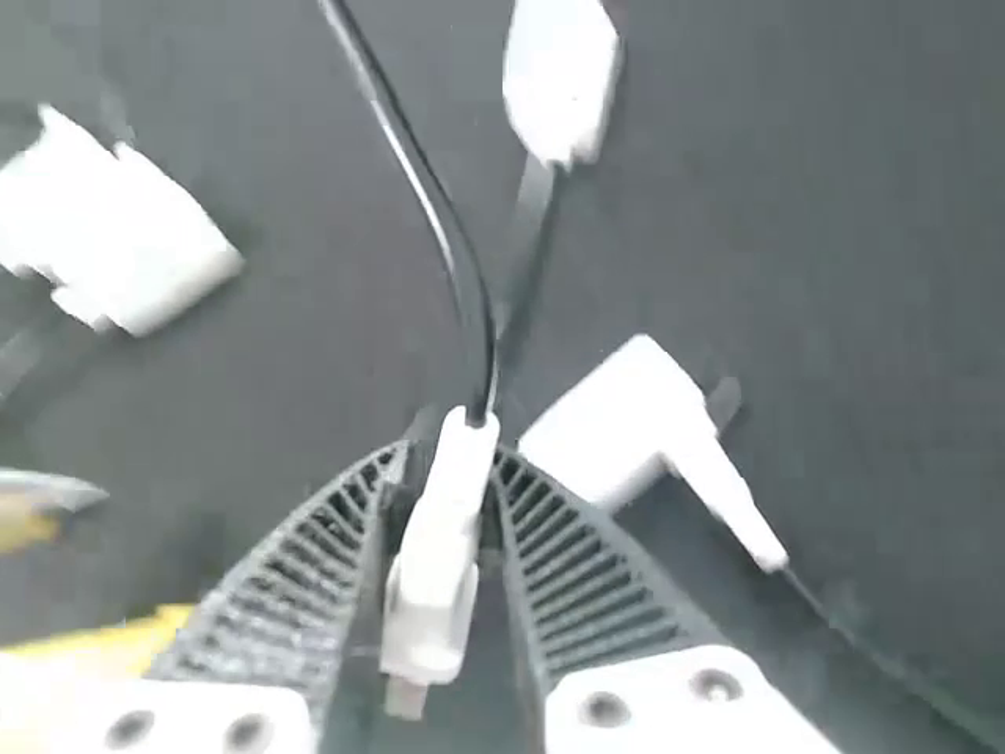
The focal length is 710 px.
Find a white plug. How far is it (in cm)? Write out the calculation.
Pixel: (434, 569)
Endpoints: (408, 716), (464, 409)
Size in pixels = √((464 - 408)² + (716 - 409)²) = 312 px
True size ≈ 4.9 cm
Depth = focal length × true size / size in pixels = 710 × 4.9 / 312 = 11.2 cm
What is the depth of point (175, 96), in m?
0.307
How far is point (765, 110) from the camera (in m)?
0.255
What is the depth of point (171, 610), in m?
0.216
